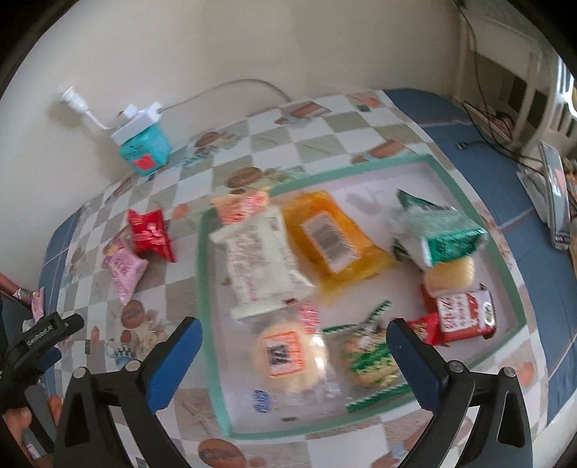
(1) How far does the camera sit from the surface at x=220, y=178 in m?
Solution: 0.306
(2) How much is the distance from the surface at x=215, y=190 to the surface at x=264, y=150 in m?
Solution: 0.100
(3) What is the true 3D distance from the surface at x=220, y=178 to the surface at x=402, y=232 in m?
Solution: 0.259
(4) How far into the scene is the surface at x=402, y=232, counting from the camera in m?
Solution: 0.167
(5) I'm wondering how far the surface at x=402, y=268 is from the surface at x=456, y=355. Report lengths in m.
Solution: 0.103
